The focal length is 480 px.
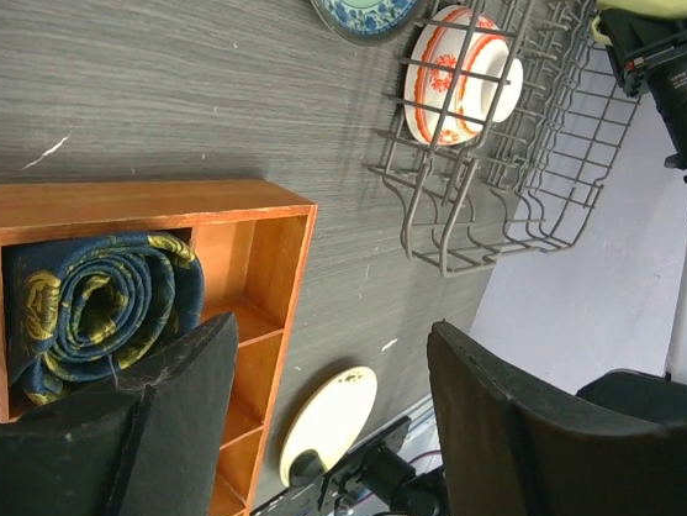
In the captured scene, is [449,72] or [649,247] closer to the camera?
[449,72]

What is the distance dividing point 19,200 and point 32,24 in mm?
71

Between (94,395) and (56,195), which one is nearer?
(94,395)

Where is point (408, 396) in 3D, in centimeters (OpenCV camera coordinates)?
(10.0, 21.2, 73.3)

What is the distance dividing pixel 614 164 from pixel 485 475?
0.743 m

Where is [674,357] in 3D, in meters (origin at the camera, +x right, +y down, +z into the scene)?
(0.347, 0.104, 0.503)

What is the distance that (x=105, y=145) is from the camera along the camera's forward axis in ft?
0.769

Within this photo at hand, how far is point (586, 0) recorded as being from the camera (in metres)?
0.606

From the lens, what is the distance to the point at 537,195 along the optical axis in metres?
0.768

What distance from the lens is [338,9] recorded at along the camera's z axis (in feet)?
0.997

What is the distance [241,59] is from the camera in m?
0.274

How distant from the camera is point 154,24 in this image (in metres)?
0.229

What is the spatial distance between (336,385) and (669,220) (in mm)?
531

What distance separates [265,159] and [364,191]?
0.123 meters

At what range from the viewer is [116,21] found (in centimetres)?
21.6

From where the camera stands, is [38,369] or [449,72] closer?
[38,369]

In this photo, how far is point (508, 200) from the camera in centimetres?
69.9

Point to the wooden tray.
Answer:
(276,217)
